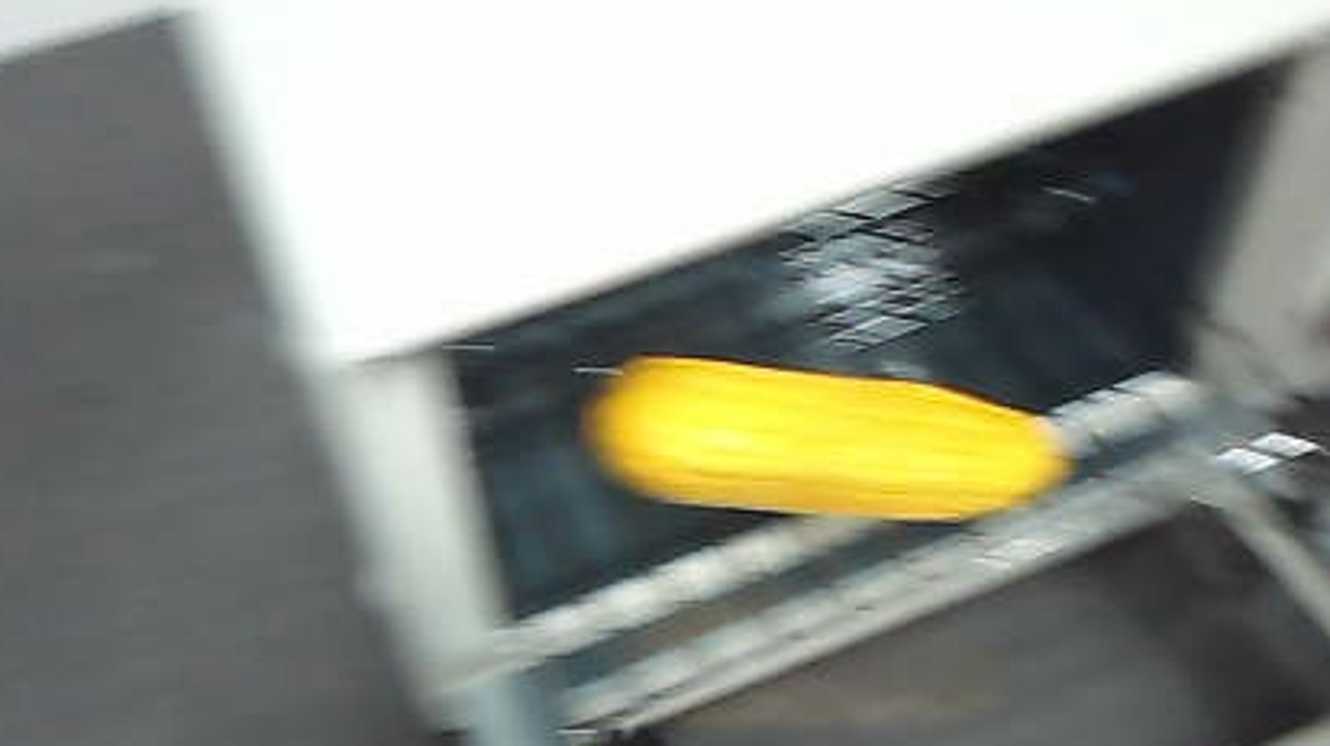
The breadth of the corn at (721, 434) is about 0.039 m.
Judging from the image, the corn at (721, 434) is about 0.141 m long.
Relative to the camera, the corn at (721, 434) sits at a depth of 0.413 m.
